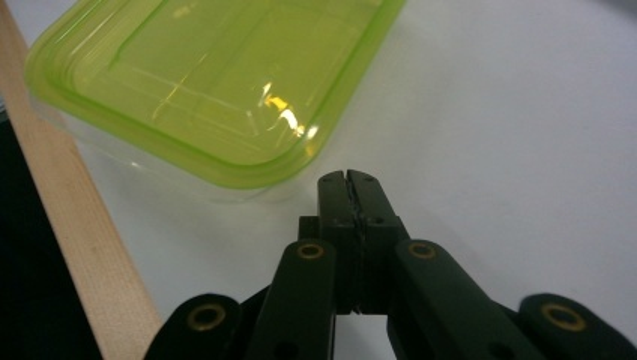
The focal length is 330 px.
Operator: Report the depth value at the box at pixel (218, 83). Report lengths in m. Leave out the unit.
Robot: 0.166
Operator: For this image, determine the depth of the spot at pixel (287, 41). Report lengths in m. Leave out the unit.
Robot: 0.176
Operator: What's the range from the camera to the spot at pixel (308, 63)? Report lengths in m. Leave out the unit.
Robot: 0.169
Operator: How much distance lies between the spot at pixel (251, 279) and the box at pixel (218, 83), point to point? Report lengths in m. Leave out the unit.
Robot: 0.100
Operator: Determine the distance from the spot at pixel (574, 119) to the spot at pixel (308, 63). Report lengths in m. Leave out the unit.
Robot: 0.126
